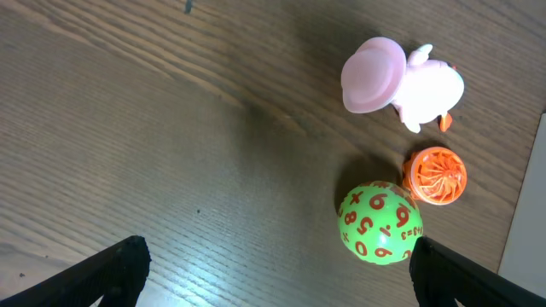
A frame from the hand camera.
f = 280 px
Input: Should a person facing the camera turn left to look at the green ball?
Output: yes
Input: If the image were rotated by two quarter turns, would the green ball sit on the left or right?
Output: left
